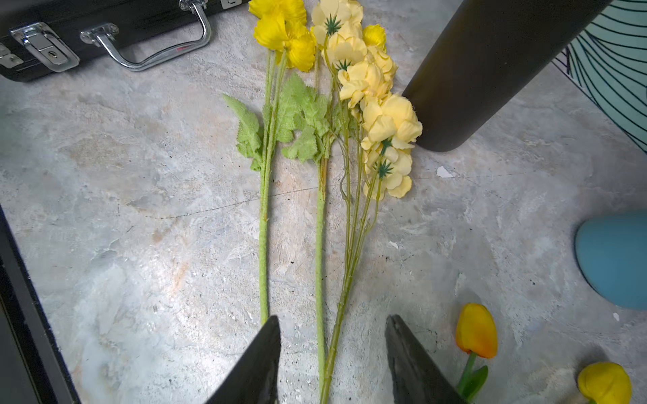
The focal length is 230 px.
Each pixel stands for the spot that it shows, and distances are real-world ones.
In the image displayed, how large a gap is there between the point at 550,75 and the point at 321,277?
0.49 metres

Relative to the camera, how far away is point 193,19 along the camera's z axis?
0.29m

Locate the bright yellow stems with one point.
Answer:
(287,37)

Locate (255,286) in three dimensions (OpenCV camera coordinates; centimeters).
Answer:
(-7.1, 7.8, 21.8)

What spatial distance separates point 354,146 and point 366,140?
4.4 cm

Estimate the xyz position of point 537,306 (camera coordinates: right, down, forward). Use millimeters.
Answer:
(236, 114, 257)

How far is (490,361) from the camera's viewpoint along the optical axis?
23.1 cm

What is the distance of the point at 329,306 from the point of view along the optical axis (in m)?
0.22

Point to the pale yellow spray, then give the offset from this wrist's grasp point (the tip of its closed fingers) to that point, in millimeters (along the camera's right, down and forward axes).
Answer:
[381,118], offset (51, -126, 129)

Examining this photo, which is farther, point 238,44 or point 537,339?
point 238,44

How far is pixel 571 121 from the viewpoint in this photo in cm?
35.7

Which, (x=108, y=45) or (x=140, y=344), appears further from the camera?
(x=108, y=45)

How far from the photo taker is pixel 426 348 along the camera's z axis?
0.23 meters

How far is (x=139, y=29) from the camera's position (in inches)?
10.23

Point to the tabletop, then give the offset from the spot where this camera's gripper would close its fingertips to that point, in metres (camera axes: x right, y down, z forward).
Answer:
[122,209], offset (-0.203, -0.042, 0.125)

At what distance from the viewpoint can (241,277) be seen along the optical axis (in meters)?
0.22

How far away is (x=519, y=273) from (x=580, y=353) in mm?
96

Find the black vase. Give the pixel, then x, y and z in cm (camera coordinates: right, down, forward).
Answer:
[491, 69], at (13.8, -10.4, 19.3)

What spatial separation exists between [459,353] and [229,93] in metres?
0.37

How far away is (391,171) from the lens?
0.802ft

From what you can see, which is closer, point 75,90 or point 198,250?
point 198,250
